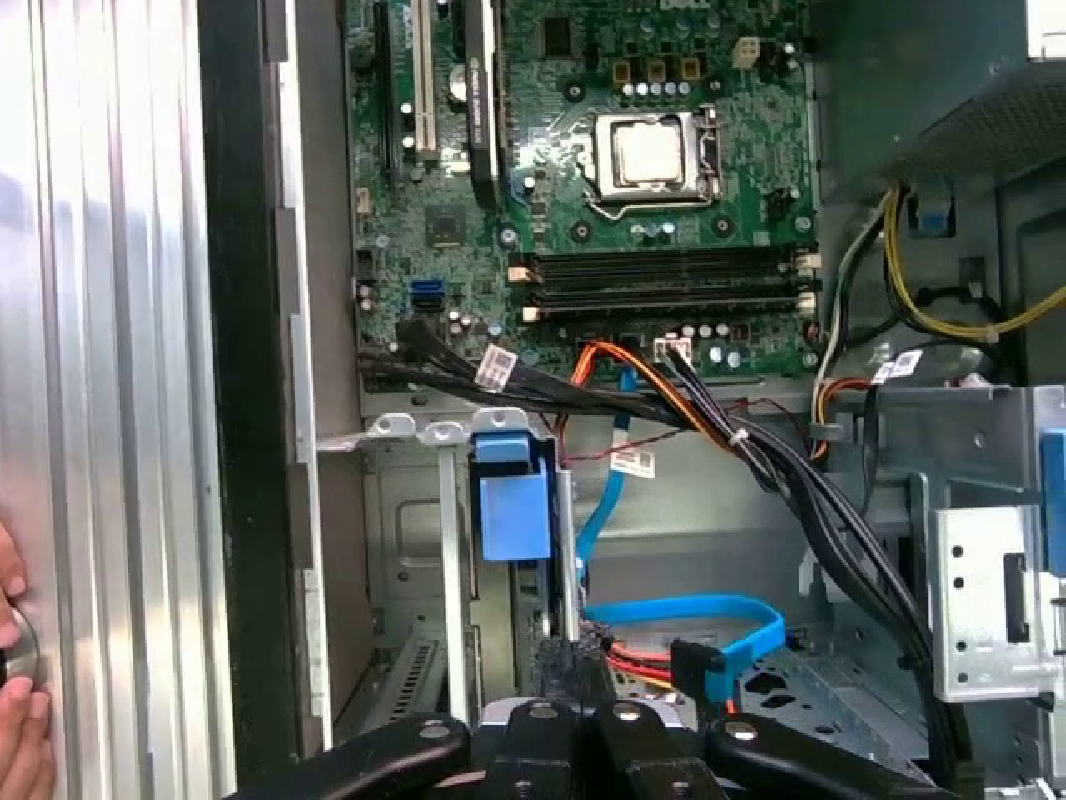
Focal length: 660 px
Operator: How far should the jaws open to grab the blue bracket at <517, 500>?
Robot: 2.2 cm
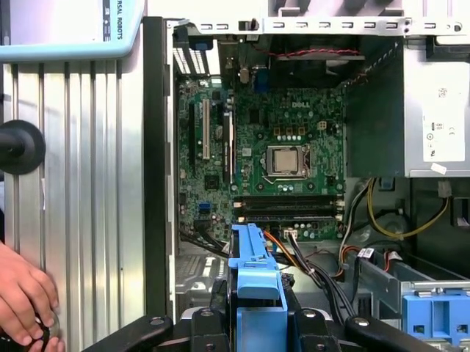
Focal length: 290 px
Operator: How far should the jaws open to grab the white sticker at <444, 105>?
Robot: 4.3 cm
